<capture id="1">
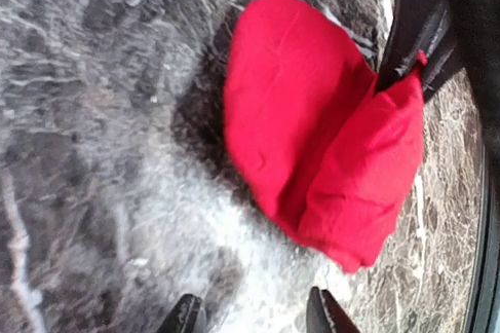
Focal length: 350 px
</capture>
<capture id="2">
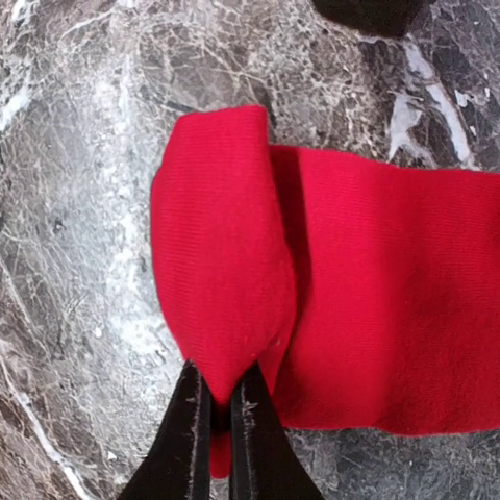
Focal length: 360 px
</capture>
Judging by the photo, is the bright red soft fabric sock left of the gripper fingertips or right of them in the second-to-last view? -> Right.
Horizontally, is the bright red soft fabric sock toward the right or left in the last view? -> Right.
